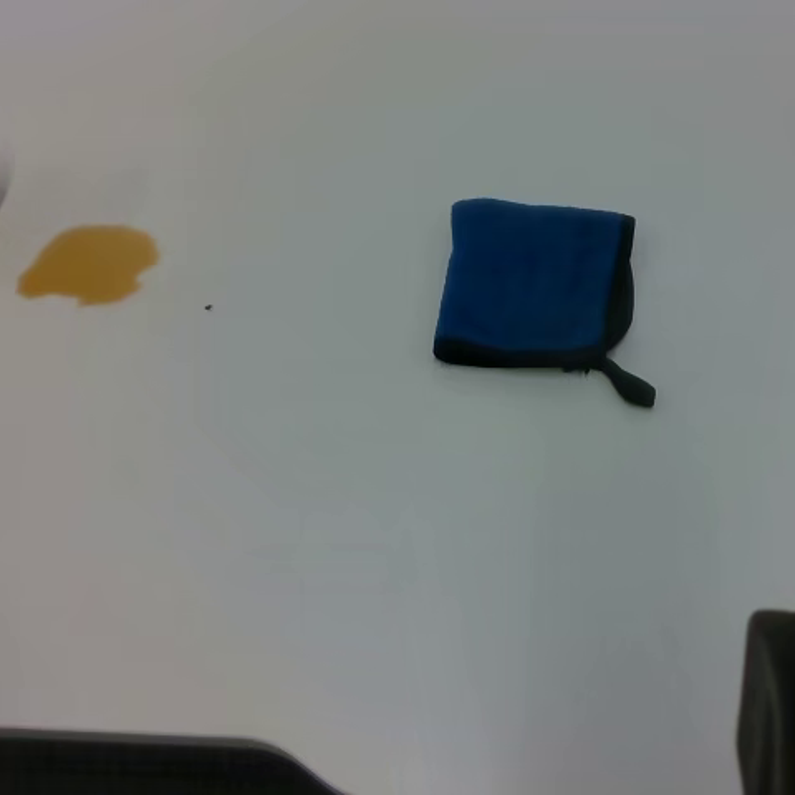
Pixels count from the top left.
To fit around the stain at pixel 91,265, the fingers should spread 71 millimeters.
